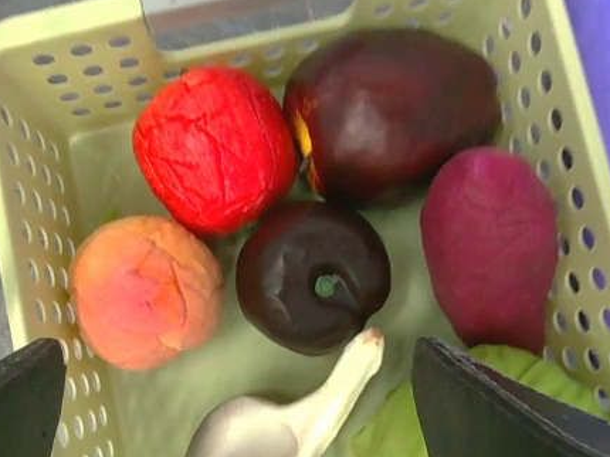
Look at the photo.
Query: How far are the gripper fingertips from the purple sweet potato at (x=487, y=207)?
Result: 108 mm in a straight line.
Query: Hey, is the hand aimed at the basket at (x=68, y=68) to within about 40 mm?
Result: Nope
Query: How much do the fingers need to go left or right to get in line with the peach at (x=148, y=284)?
Result: Just about 33 mm left.
Query: By how much, and which way, is the red fruit at (x=214, y=151) off to the side of the gripper?
Result: Just about 9 mm left.
Query: Range to the basket at (x=68, y=68)?
Result: About 238 mm from the camera.
